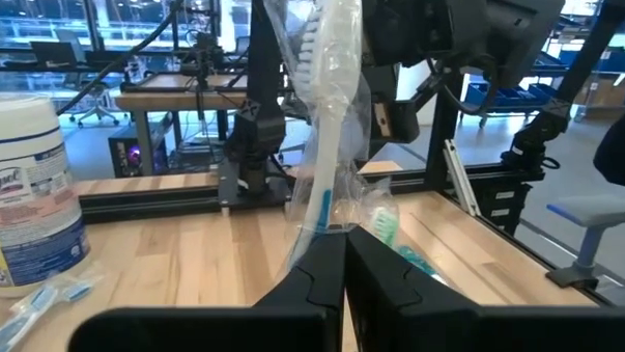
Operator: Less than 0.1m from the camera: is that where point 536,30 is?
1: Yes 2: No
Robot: 2
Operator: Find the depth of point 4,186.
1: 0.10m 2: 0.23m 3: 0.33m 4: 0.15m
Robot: 3
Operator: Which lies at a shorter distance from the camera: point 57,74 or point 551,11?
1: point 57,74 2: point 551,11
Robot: 2
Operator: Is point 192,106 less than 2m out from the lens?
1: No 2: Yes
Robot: 2
